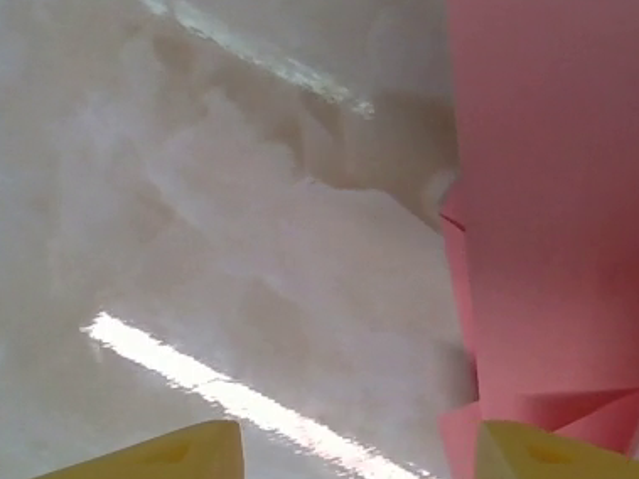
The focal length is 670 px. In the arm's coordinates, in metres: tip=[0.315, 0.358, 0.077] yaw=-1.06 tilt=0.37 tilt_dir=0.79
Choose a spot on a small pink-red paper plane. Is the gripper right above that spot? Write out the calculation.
Small pink-red paper plane: pixel (626, 127)
Going straight down, the gripper lands at: (387, 323)
Offset right in the picture: about 0.052 m
Offset up in the picture: about 0.046 m
Picture right, in the arm's axes = (cos(yaw), sin(yaw)) = (cos(-1.06), sin(-1.06)) = (0.489, -0.872)
Picture up, in the arm's axes = (-sin(yaw), cos(yaw)) = (0.872, 0.489)
Move = offset right * picture right + offset up * picture up = 0.052 * (0.489, -0.872) + 0.046 * (0.872, 0.489) = (0.066, -0.023) m
New position = tip + move = (0.315, 0.358) + (0.066, -0.023) = (0.381, 0.335) m
Length of the move = sqrt(0.066^2 + (-0.023)^2) = 0.070 m
Lined up (within 0.02 m)? 0.070 >= 0.02, so no
